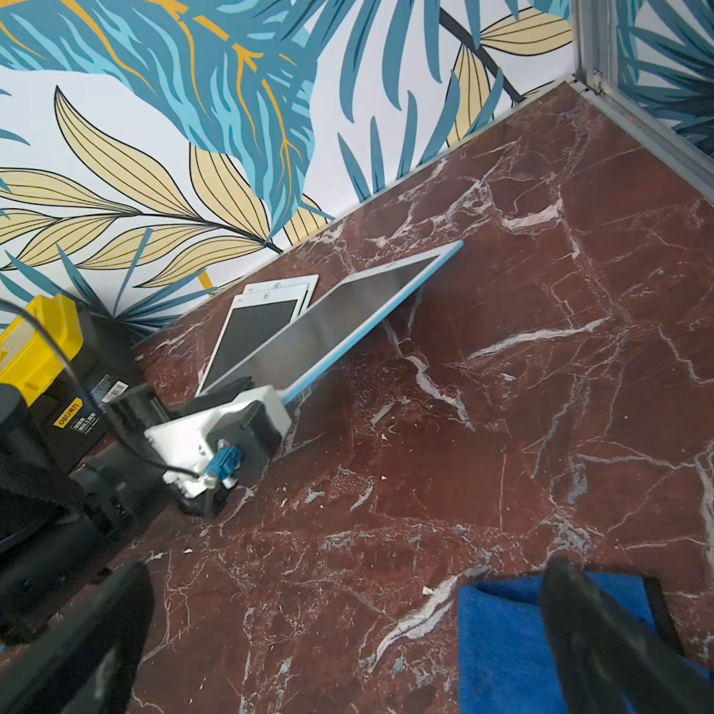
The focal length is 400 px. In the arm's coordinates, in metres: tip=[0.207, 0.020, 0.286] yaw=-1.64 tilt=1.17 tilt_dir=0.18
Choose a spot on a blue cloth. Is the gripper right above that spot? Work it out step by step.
Blue cloth: at (509, 680)
Where the gripper would land: (530, 643)
Gap right in the image ~ -0.019 m
Gap up in the image ~ -0.020 m
Image right, in the arm's axes = (cos(yaw), sin(yaw)) = (cos(-1.64), sin(-1.64)) = (-0.069, -0.998)
Image up, in the arm's axes = (-sin(yaw), cos(yaw)) = (0.998, -0.069)
Move = gap right * image right + gap up * image up = -0.019 * (-0.069, -0.998) + (-0.020) * (0.998, -0.069) = (-0.019, 0.020) m
Goal = tip + move = (0.207, 0.020) + (-0.019, 0.020) = (0.188, 0.040) m
Distance to move = sqrt((-0.019)**2 + 0.020**2) = 0.028 m
Lined up (within 0.02 m)? 0.028 >= 0.02, so no
